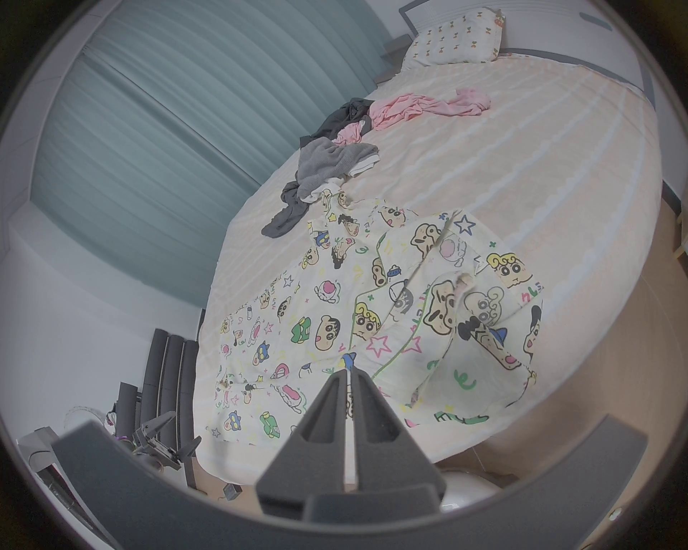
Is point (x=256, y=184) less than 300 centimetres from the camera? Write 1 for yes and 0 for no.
1
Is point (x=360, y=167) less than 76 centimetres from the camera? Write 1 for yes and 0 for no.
1
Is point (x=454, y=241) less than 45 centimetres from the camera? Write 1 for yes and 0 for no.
1
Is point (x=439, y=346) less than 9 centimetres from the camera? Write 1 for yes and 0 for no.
0
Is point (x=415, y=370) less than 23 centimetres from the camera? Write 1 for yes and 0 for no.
1
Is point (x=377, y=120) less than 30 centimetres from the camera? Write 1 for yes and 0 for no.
0
